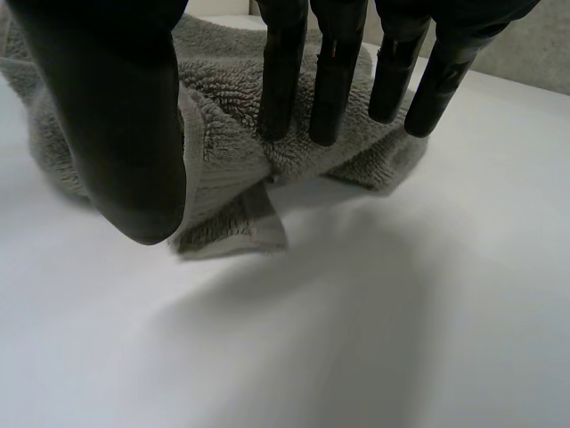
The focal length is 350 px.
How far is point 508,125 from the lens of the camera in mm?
479

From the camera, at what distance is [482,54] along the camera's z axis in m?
0.62

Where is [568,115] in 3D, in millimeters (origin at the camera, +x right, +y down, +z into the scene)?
(415, -138, 503)

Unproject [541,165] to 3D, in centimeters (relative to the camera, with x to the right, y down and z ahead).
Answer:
(30.7, -5.4, 41.1)

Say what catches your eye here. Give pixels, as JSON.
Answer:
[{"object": "towel", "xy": [223, 117]}]

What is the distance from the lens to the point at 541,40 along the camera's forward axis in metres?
0.56

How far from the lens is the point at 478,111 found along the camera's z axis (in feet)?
1.66

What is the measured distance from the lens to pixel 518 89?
562 millimetres

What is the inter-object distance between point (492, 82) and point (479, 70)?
0.06 metres

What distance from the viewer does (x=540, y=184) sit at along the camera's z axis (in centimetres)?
37.7

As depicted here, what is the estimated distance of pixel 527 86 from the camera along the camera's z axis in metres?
0.57

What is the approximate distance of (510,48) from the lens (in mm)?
585
